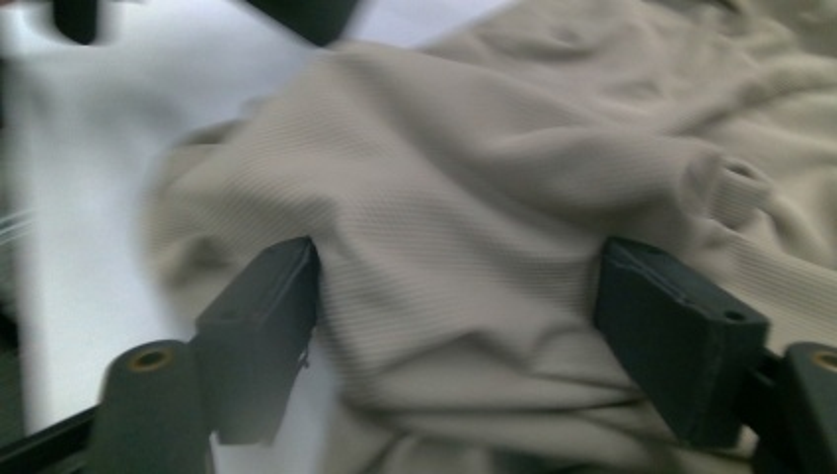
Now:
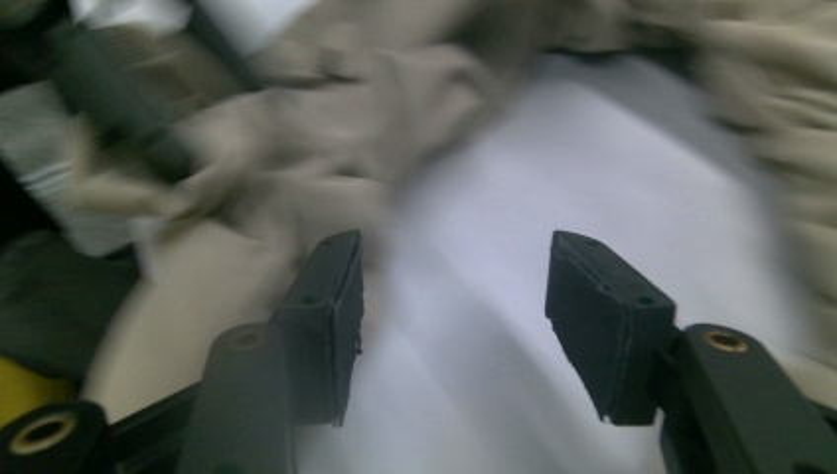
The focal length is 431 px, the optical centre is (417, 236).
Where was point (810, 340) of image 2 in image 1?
out of view
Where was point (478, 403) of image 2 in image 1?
out of view
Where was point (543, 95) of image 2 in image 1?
hidden
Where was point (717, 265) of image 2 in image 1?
hidden
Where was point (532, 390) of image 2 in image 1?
out of view
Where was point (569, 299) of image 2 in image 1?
on the gripper
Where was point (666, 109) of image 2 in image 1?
hidden
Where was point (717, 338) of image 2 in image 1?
on the gripper
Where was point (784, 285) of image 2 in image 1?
hidden
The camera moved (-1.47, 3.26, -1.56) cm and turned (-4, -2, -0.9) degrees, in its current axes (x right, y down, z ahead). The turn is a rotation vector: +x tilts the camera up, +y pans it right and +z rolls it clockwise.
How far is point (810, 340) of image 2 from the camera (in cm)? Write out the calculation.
Same point in image 1: out of view, so can't triangulate
Depth by eye ~ 12.1 cm
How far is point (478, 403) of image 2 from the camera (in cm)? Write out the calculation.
Same point in image 1: out of view, so can't triangulate
Depth by eye ~ 11.8 cm
